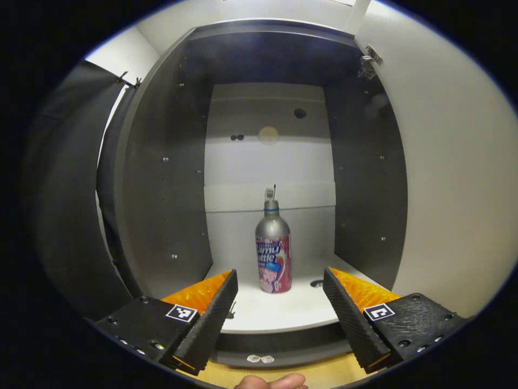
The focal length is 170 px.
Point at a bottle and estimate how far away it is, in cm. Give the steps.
Location: (272, 233)
Edge pixels: (256, 239), (289, 238)
Apparent size = √((289 - 256)² + (239 - 238)²) = 33 px
Real size ≈ 5.4 cm
Distance from the camera = focal length × real size / apparent size = 170 × 5.4 / 33 = 27.8 cm
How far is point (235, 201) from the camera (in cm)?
40.5
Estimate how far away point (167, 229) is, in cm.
20.3
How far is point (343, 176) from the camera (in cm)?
38.9
